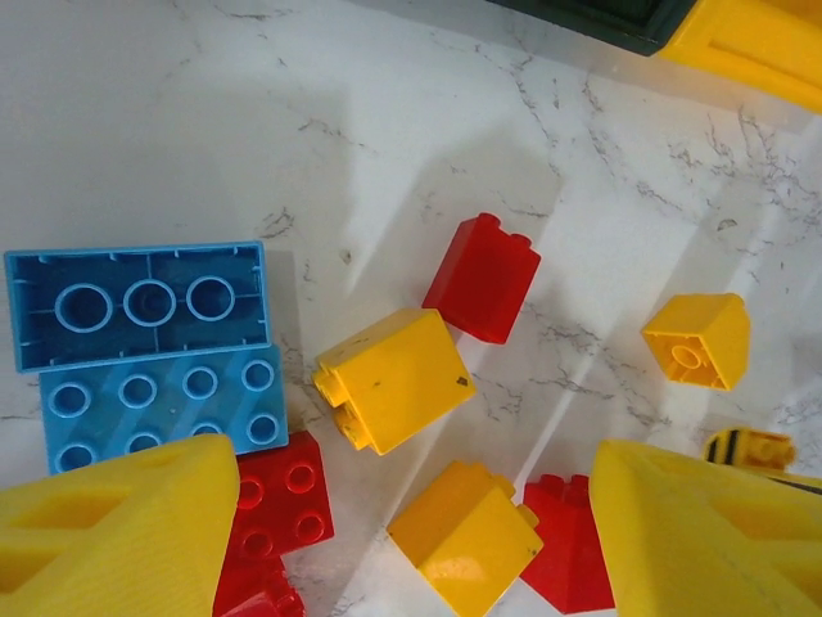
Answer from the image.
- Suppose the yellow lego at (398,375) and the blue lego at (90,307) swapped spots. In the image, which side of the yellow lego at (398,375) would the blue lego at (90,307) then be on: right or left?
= right
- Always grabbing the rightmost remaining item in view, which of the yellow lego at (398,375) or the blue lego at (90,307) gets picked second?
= the blue lego
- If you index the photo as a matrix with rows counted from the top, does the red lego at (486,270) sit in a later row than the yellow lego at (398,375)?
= no
